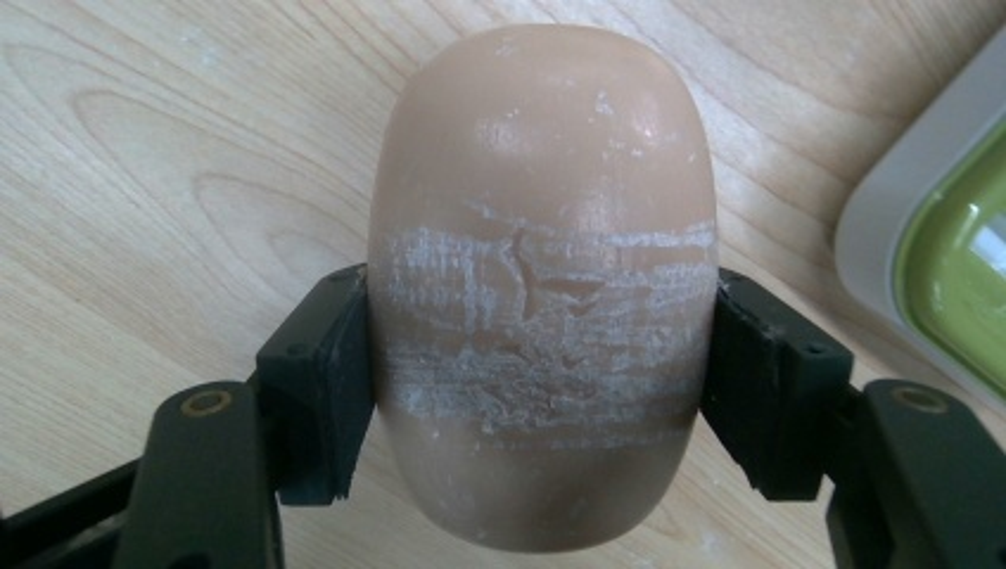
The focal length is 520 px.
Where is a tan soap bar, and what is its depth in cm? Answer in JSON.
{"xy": [539, 273], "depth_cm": 6.9}
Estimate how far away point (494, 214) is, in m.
0.067
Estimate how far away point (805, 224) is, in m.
0.133
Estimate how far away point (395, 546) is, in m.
0.163
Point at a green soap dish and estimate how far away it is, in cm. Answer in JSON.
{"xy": [947, 250], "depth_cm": 9.9}
